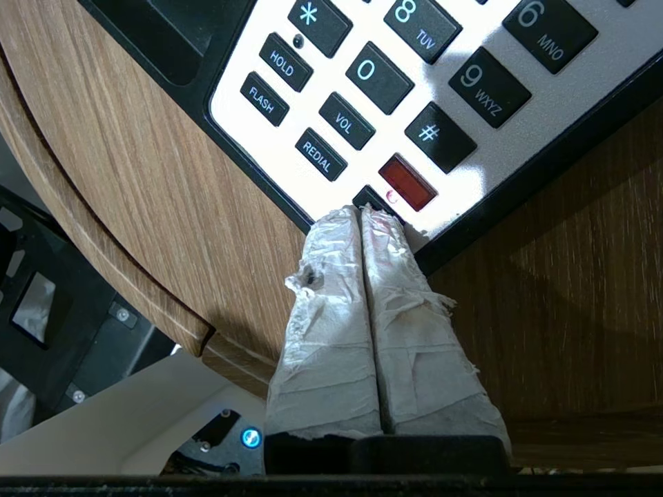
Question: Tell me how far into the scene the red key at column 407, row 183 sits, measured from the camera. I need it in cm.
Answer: 11.6 centimeters

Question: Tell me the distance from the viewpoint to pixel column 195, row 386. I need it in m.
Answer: 0.298 meters

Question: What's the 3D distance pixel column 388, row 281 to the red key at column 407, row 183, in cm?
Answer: 3.2 centimeters

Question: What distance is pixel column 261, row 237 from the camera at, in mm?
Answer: 180 millimeters

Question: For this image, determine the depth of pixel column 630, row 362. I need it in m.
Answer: 0.142 meters

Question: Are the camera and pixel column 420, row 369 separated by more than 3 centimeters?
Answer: yes

